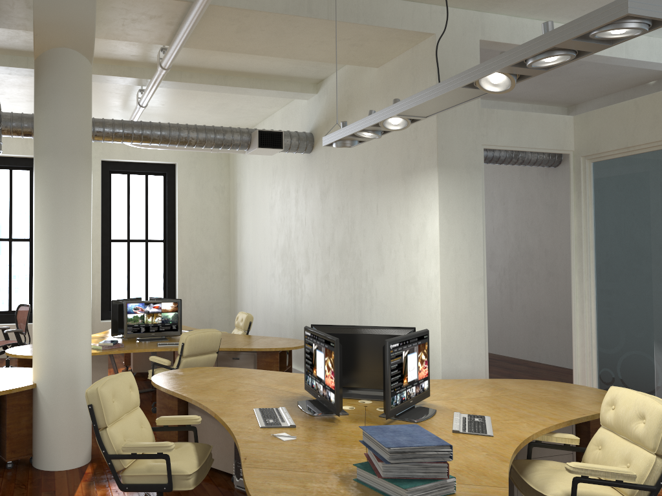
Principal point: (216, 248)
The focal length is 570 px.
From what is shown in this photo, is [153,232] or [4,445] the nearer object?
[4,445]

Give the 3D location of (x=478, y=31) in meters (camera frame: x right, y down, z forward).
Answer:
(2.75, -2.28, 6.02)

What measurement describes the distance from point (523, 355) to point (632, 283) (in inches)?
210

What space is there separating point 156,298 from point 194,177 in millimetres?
4268

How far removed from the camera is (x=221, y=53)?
7.19 metres

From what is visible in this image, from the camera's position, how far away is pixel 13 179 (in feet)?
58.2

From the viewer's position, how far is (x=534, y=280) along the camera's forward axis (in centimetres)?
1039

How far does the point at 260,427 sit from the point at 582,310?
179 inches

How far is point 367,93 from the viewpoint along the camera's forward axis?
280 inches

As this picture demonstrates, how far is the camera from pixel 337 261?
7.84 metres

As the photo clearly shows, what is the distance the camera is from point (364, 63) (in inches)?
265

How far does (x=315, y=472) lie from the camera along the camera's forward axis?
113 inches

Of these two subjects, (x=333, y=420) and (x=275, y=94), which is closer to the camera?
(x=333, y=420)

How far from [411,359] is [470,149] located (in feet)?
9.68

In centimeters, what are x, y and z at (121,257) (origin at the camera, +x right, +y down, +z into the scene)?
(-326, 32, 1962)

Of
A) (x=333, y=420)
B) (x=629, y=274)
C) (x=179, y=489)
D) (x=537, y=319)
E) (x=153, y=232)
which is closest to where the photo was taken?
(x=179, y=489)

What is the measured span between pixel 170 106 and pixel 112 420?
6844mm

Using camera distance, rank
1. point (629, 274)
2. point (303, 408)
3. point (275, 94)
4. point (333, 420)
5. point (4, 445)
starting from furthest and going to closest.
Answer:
1. point (275, 94)
2. point (629, 274)
3. point (4, 445)
4. point (303, 408)
5. point (333, 420)

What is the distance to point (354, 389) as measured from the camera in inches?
177

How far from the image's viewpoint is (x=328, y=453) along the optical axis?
3.16 metres

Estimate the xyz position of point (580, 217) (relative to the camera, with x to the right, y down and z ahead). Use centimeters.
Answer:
(397, -33, 626)

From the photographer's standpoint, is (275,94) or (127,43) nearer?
(127,43)

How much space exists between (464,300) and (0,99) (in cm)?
740
